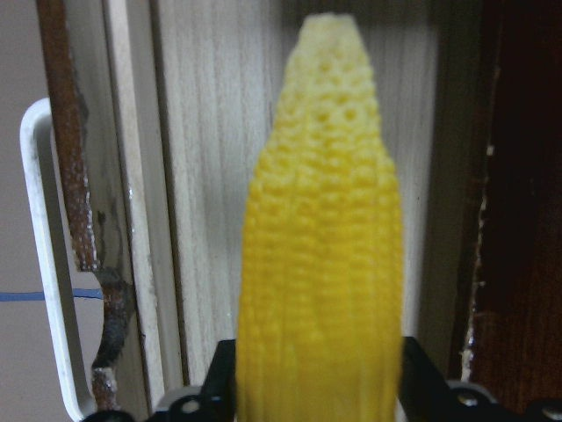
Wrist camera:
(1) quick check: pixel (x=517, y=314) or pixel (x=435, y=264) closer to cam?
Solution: That's pixel (x=517, y=314).
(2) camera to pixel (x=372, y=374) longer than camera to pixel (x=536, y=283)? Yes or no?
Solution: no
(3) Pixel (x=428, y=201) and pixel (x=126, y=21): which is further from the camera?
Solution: Pixel (x=428, y=201) is deeper.
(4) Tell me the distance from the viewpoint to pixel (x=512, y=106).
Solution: That's 12.9 cm.
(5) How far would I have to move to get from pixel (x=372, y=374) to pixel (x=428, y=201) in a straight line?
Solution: ~12.8 cm
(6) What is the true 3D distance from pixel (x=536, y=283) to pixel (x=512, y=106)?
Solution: Somewhere around 6.3 cm.
